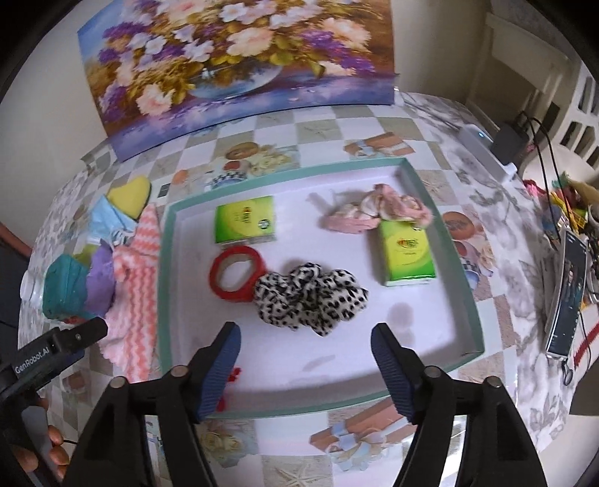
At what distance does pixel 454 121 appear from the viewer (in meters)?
0.308

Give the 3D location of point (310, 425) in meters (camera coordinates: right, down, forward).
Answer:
(0.006, 0.144, 0.168)

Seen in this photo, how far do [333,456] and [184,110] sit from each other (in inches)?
21.32

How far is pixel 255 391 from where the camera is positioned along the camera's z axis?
182 millimetres

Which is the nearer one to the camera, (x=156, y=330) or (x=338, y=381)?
(x=338, y=381)

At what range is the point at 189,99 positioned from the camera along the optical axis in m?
0.296

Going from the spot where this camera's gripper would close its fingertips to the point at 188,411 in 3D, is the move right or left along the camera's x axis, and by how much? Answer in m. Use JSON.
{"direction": "left", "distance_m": 0.039}

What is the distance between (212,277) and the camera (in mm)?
213

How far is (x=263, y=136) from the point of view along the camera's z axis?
12.26 inches

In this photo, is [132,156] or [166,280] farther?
[132,156]

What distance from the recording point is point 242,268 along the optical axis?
227 millimetres

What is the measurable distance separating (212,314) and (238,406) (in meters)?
0.094

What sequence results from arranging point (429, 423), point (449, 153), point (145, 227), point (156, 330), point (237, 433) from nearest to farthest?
point (429, 423) → point (237, 433) → point (156, 330) → point (145, 227) → point (449, 153)

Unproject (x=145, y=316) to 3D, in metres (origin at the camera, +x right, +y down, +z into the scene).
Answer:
(-0.176, 0.059, 0.208)

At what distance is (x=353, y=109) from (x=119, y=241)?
423mm

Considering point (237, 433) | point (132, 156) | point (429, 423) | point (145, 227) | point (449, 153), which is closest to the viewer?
point (429, 423)

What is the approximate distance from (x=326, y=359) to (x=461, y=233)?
0.207 metres

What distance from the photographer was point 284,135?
307 millimetres

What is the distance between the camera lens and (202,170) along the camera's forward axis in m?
0.297

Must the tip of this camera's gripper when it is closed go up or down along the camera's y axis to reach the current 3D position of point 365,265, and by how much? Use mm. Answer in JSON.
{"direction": "up", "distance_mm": 35}

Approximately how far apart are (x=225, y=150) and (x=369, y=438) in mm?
406

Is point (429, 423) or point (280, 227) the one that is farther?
point (280, 227)

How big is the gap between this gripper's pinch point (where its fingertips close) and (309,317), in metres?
0.045

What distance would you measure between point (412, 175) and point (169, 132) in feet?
1.414

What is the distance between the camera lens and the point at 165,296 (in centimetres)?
20.6

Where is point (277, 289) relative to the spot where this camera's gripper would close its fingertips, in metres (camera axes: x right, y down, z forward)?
(-0.022, -0.015, 0.060)

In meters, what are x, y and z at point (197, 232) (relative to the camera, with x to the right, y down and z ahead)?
(-0.126, -0.037, 0.251)
